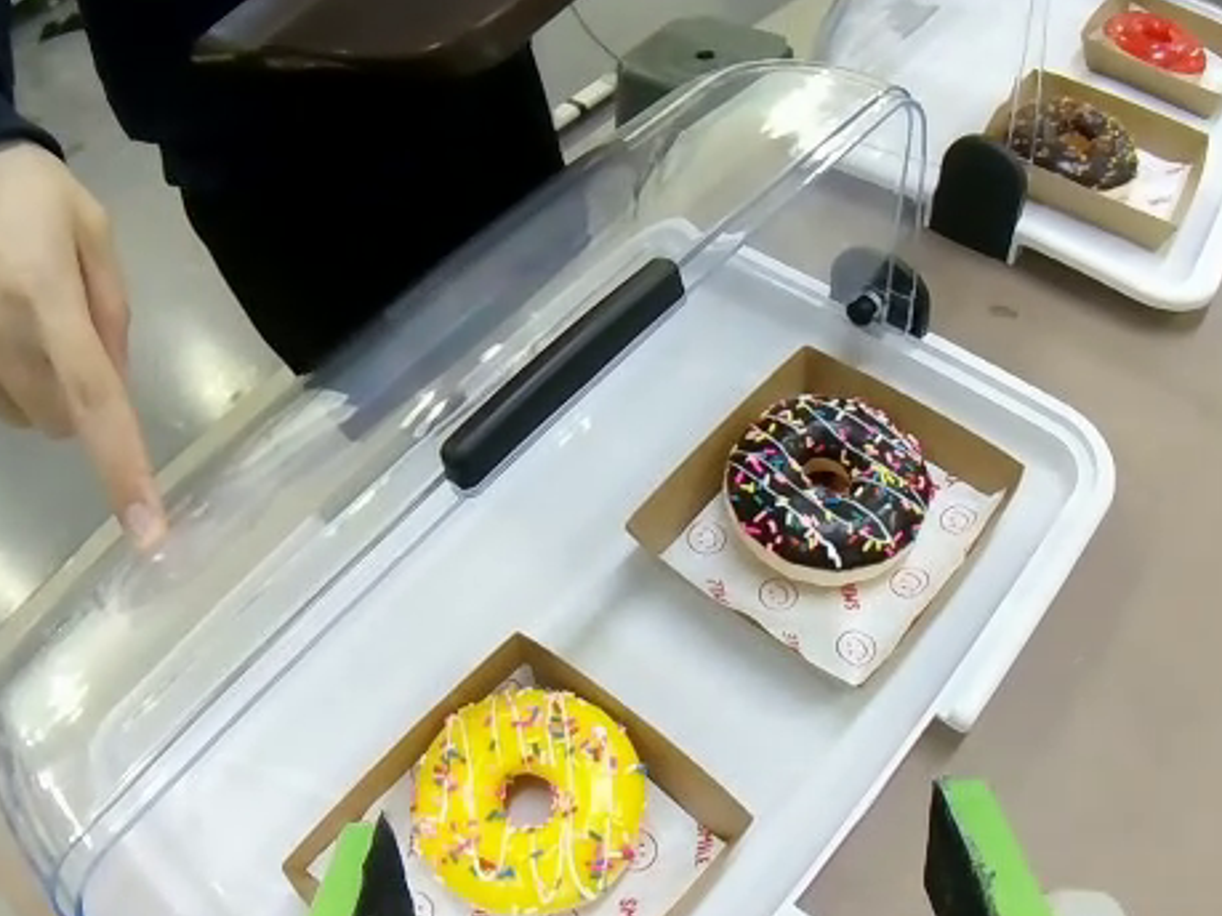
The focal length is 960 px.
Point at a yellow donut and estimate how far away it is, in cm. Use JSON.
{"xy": [517, 872], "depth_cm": 34.9}
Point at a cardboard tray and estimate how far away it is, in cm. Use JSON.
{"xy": [677, 773], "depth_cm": 37.9}
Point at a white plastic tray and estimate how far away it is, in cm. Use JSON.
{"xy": [533, 555], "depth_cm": 46.1}
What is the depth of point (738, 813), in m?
0.36
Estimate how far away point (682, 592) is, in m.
0.44
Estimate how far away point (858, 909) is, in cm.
36.2
